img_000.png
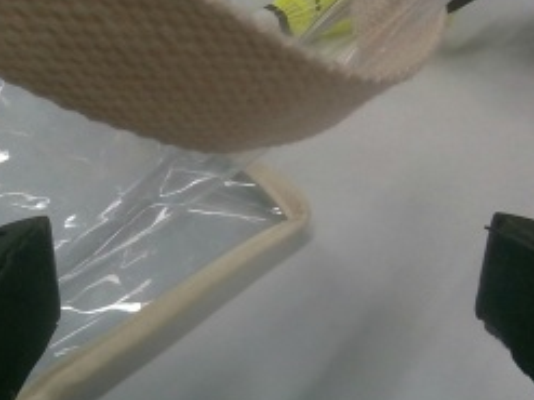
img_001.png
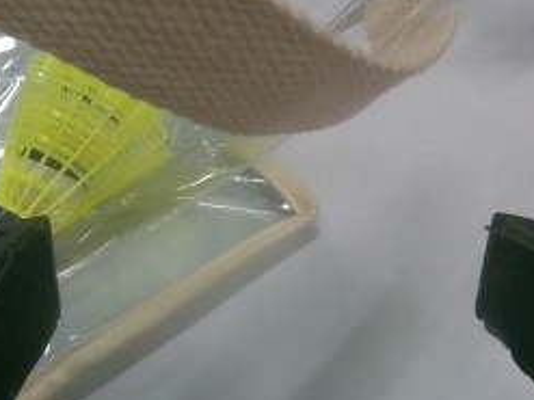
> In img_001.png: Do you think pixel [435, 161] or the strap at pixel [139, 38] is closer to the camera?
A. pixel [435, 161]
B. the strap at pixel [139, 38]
B. the strap at pixel [139, 38]
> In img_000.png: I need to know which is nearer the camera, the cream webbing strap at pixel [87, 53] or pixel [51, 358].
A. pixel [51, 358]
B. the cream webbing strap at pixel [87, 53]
B. the cream webbing strap at pixel [87, 53]
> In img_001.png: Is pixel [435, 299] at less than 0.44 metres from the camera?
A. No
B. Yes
B. Yes
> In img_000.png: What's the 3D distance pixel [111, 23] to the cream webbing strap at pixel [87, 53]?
0.005 metres.
